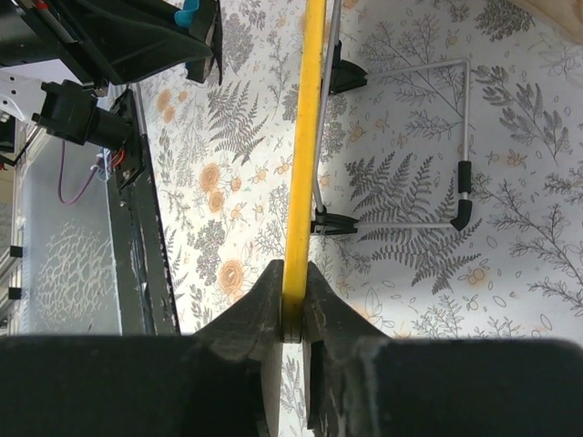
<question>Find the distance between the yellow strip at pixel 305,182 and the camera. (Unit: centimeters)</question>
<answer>11cm</answer>
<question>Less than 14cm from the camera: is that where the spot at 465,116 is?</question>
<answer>No</answer>
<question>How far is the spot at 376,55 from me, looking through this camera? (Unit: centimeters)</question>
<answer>41cm</answer>
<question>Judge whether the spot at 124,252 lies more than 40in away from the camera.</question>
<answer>No</answer>
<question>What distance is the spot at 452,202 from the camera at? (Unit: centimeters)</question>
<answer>33cm</answer>
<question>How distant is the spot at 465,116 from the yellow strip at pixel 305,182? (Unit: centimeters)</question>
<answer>28cm</answer>
